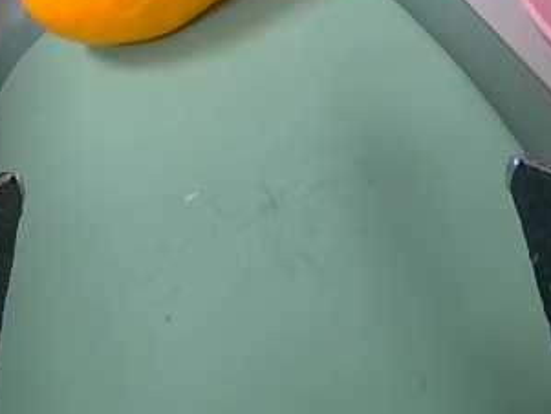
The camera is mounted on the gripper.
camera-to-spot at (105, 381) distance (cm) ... 20.1
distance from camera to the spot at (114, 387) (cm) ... 19.8
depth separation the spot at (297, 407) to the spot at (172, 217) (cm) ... 4.7
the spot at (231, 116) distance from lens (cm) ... 24.5
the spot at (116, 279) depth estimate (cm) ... 21.9
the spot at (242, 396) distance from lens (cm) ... 18.6
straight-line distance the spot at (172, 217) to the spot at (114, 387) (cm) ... 5.5
